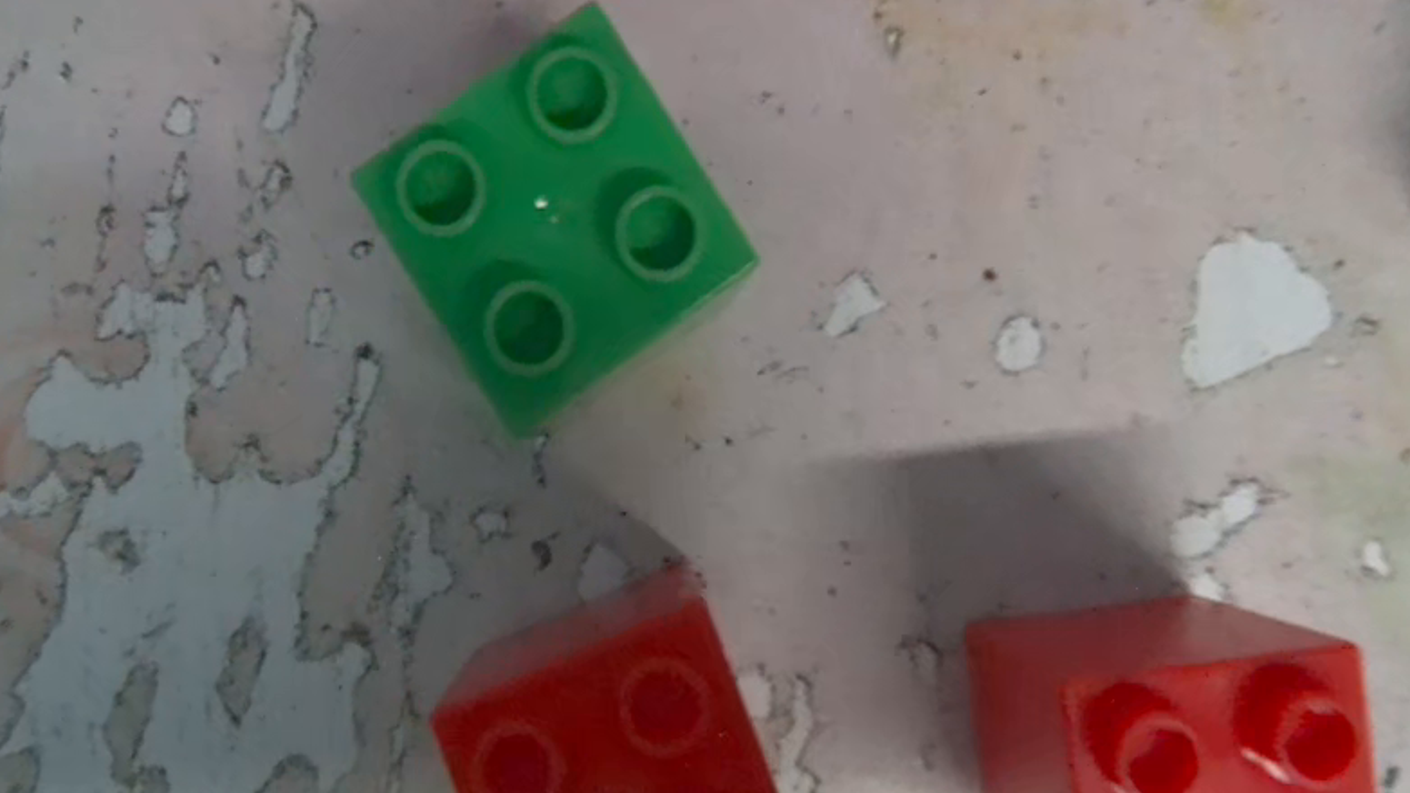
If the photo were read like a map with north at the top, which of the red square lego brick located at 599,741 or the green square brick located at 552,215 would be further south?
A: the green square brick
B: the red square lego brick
B

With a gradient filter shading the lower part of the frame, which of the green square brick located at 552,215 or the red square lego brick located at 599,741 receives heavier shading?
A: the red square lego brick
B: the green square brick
A

